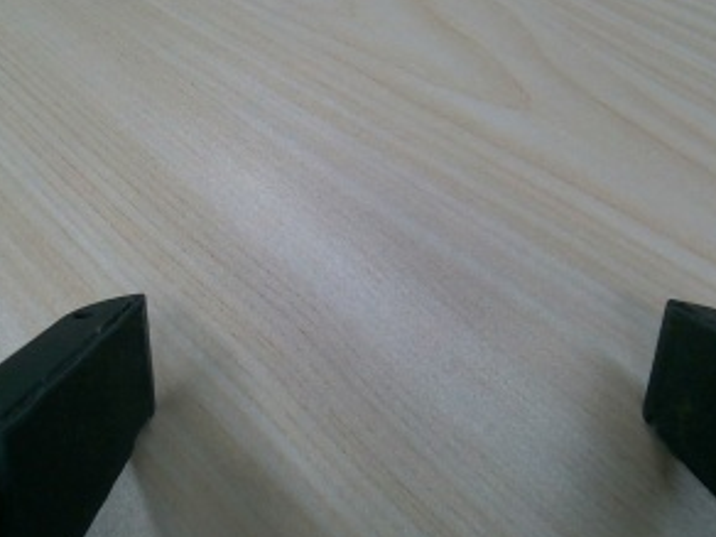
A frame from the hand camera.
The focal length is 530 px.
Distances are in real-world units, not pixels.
est. distance the spot at column 660, row 413 to the spot at column 388, row 427: 4.6cm
Euclidean the spot at column 253, row 69–the spot at column 293, row 82: 1.1cm
viewer distance to the spot at column 660, row 413: 8.9cm
distance camera to the spot at column 462, row 104: 13.5cm
the spot at column 293, row 82 observed depth: 13.7cm
lens-to-spot at column 459, row 307 distance: 10.8cm
